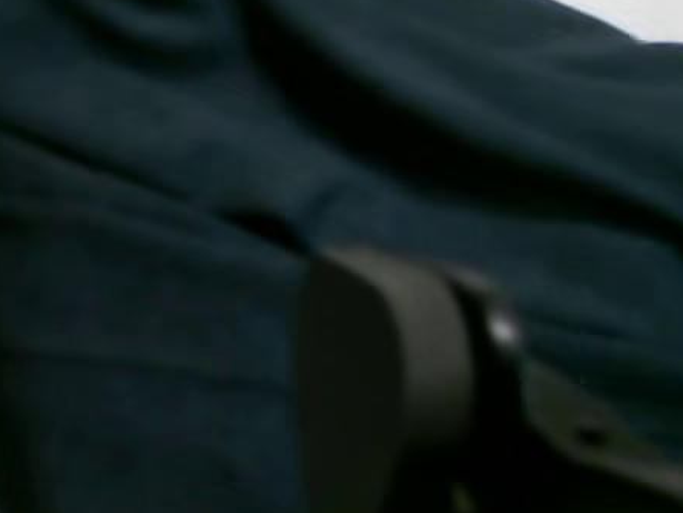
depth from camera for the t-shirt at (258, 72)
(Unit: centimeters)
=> I'd say 23.7 centimeters.
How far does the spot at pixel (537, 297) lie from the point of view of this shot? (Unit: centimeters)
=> Depth: 25.5 centimeters.
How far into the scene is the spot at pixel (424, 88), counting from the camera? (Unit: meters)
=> 0.254 meters.
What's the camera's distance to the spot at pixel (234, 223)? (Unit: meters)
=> 0.213 meters.
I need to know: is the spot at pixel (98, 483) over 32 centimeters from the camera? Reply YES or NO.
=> NO.
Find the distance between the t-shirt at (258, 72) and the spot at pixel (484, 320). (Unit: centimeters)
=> Straight line: 16.4 centimeters.
